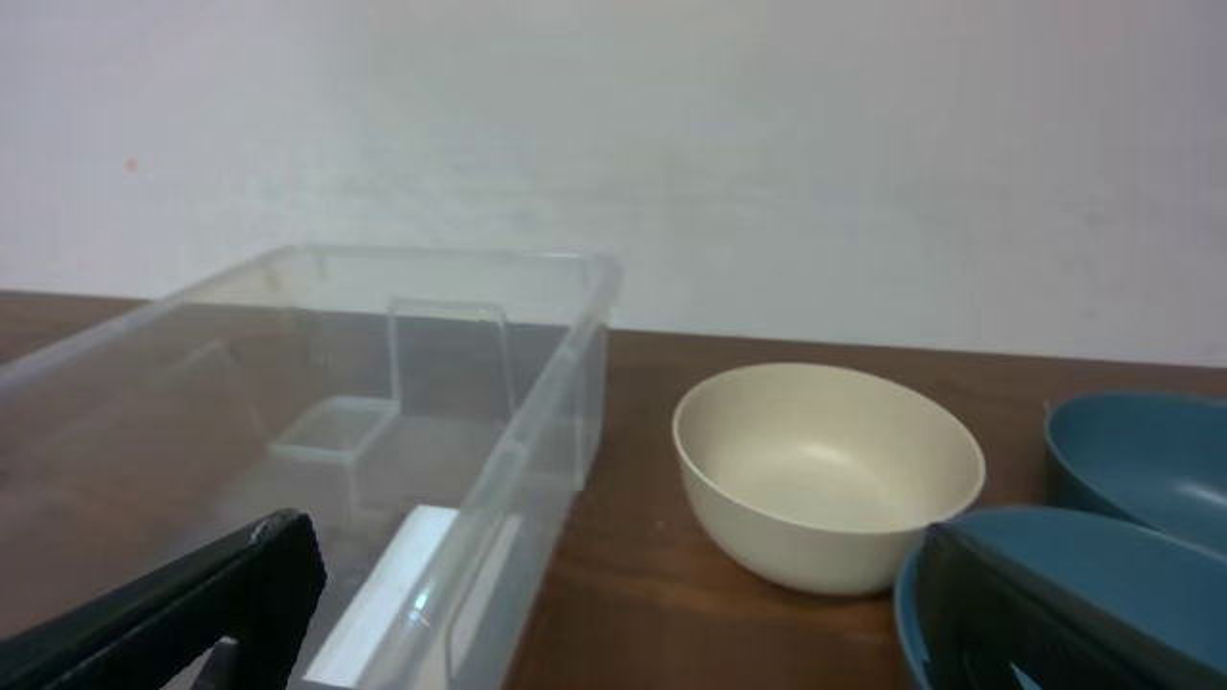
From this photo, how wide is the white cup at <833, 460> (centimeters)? Approximately 15.0 cm
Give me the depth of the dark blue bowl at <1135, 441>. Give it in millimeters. Approximately 389 mm
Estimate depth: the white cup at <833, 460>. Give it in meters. Approximately 0.419 m
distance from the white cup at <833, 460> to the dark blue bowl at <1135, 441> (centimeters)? Approximately 18.5 cm
